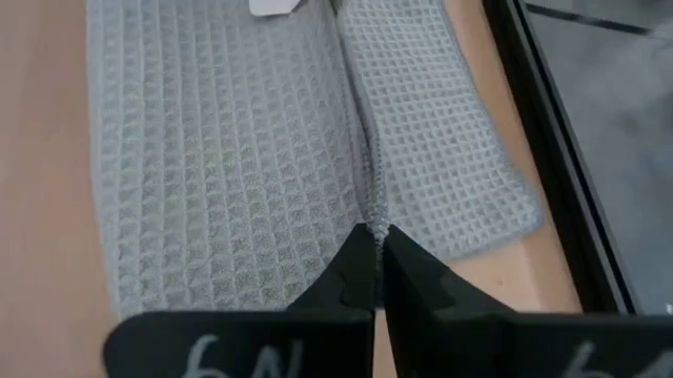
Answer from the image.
**How much distance separates the camera from the spot at 117,163? Report lengths in inches. Leave out the unit.**
5.8

**What's the distance from my viewpoint to the spot at 291,28? Report lengths in inches. Leave out the unit.**
7.8

**How far does the spot at 629,255 lie from the point of view of this shot? Report lengths in inches. Leave out the unit.**
54.8

